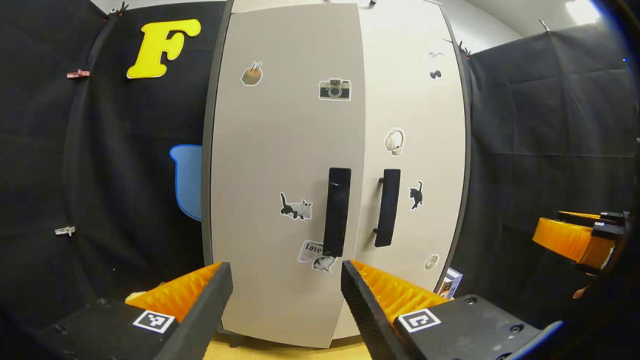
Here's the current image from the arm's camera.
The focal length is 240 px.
For this image, is the spot at (254, 86) less than 24 cm away from the camera? Answer yes or no.

no

Compute the depth of the spot at (254, 29) in camera coordinates. (Unit: centimeters) Just the number.

31.7

Tell me which of the spot at (191, 52) and the spot at (268, 197) is more distant from the lens.

spot at (191, 52)

How far is the spot at (260, 100) from me, looking through this camera? (Unit: centimeters) Just the number.

32.8

Distance, the spot at (104, 181) to the spot at (260, 100)? (Unit: centimeters) Just the number.

79.6

From the spot at (243, 182), how far is the spot at (254, 86)? (Unit: centimeters) Just the number.

17.2

